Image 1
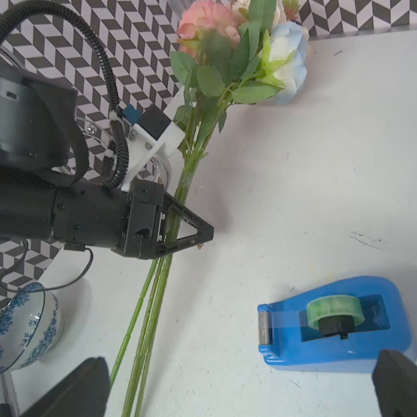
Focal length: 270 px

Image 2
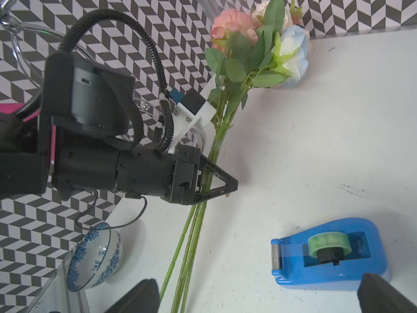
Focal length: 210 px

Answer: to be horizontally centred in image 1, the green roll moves left.
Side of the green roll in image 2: right.
